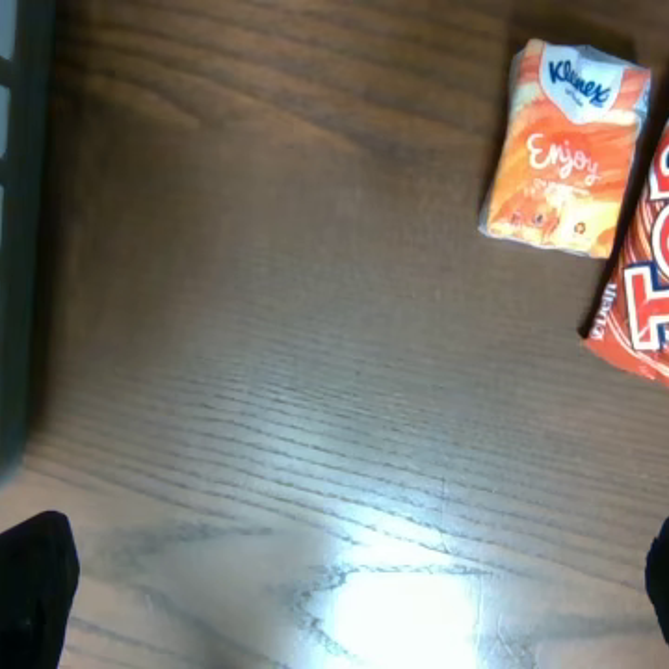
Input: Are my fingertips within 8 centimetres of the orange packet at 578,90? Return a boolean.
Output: False
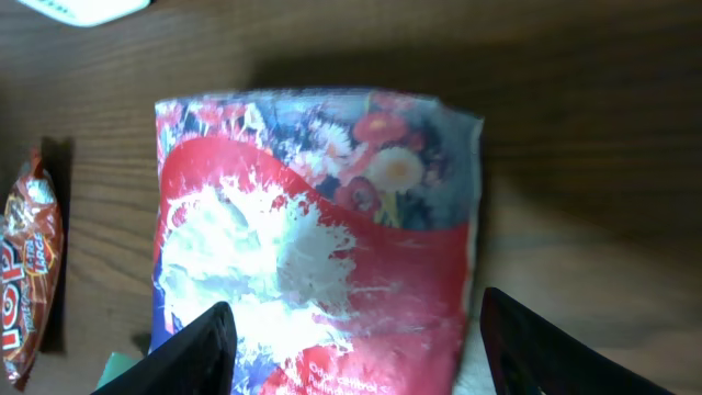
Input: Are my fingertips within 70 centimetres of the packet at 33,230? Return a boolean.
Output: True
